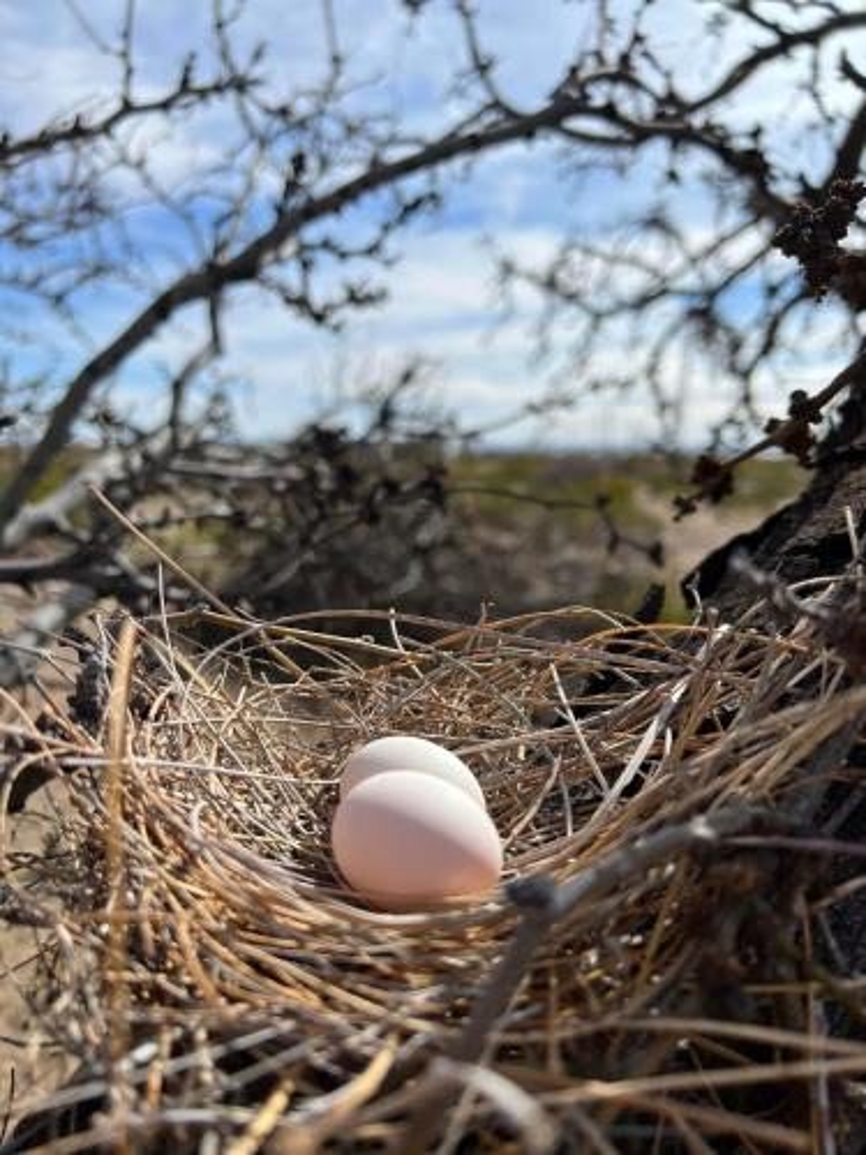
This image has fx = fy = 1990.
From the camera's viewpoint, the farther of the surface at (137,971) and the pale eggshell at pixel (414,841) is the pale eggshell at pixel (414,841).
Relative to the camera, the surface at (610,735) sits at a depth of thirty-six centimetres.
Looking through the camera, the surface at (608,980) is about twenty-seven centimetres away.
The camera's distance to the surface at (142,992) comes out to twenty-eight centimetres.
